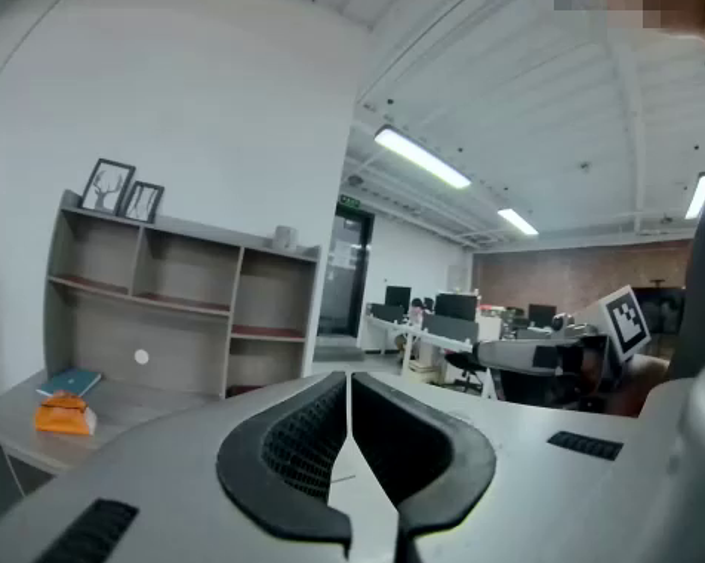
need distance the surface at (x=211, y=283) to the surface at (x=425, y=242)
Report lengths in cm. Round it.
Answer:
419 cm
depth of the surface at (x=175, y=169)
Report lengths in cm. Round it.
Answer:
60 cm
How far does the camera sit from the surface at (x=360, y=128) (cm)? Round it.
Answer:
189 cm
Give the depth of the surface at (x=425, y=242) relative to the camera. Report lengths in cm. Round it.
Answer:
432 cm
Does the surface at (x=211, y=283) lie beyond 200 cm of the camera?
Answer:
no
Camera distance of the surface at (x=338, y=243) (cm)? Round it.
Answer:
354 cm
